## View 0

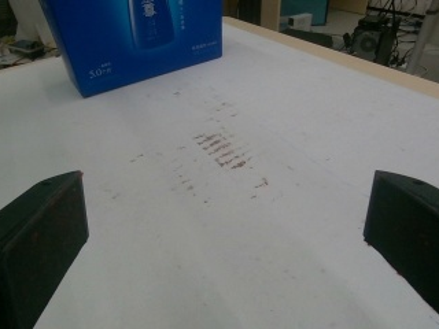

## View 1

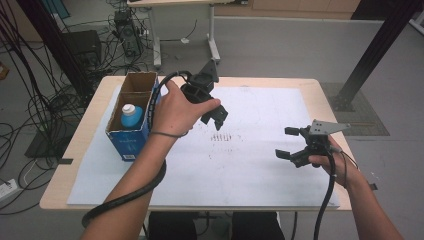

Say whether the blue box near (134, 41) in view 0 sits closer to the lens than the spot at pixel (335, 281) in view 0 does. Nope.
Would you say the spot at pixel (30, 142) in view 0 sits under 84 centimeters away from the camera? Yep.
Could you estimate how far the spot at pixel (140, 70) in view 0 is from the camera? 48.3 centimeters.
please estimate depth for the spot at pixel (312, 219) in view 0 25.9 centimeters.
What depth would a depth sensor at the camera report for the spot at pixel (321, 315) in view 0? 20.0 centimeters.
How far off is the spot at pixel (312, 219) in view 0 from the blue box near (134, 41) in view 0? 36.6 centimeters.
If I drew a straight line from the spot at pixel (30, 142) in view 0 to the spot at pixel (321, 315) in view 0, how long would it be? 39.7 centimeters.
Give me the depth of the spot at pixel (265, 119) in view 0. 38.5 centimeters.
